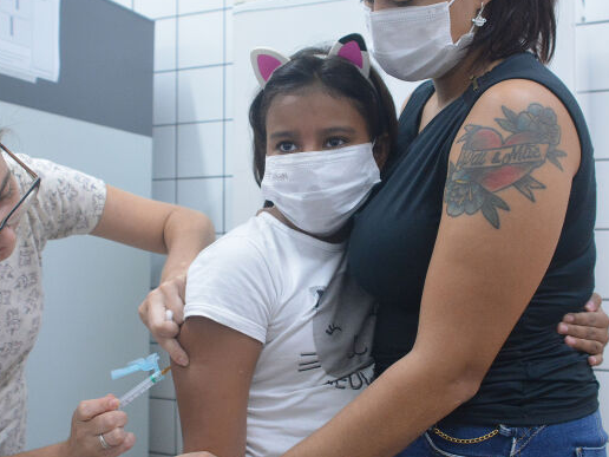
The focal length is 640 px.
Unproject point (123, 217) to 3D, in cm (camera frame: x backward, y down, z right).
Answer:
(-126, -2, -36)

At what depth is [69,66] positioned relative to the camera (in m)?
1.63

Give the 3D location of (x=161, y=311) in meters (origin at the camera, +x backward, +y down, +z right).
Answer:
(-0.85, 0.11, -0.19)

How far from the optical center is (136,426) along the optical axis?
1.92 meters

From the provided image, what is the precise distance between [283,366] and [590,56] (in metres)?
1.30

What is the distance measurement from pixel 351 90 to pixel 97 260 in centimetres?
106

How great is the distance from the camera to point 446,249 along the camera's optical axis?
2.27 feet

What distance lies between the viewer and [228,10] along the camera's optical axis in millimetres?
2010

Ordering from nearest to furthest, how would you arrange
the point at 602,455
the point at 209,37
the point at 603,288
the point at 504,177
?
the point at 504,177 < the point at 602,455 < the point at 603,288 < the point at 209,37

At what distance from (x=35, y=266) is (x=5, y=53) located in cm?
59

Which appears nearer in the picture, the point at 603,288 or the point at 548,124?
the point at 548,124

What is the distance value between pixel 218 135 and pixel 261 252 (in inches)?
49.0

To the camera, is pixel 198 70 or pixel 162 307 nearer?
pixel 162 307

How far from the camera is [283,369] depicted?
84 cm

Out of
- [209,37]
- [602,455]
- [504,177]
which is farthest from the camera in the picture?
[209,37]

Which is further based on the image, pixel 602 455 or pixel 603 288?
pixel 603 288

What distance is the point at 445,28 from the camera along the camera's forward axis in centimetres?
79

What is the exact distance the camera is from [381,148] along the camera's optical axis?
964 mm

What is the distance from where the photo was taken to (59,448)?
925 mm

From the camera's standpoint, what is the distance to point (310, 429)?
83cm

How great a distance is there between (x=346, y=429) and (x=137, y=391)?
0.31m

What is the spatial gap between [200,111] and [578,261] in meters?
1.49

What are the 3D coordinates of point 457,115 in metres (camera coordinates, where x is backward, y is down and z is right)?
(-0.77, -0.13, 0.18)
